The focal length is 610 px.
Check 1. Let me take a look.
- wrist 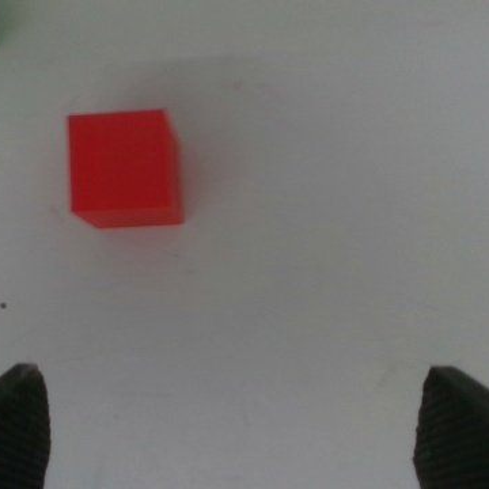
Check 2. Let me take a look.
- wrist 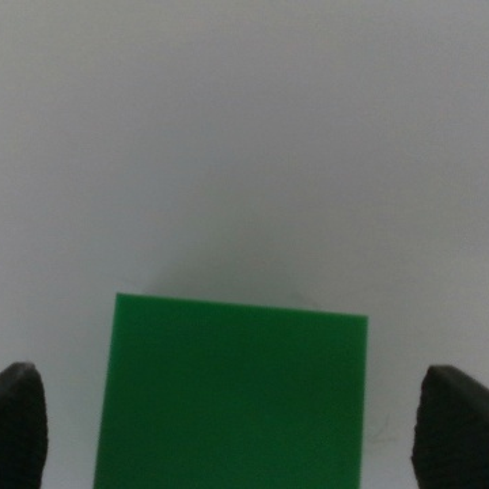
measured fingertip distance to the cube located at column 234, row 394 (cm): 0.3
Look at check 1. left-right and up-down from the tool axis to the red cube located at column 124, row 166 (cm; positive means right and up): (-4.2, +0.6)
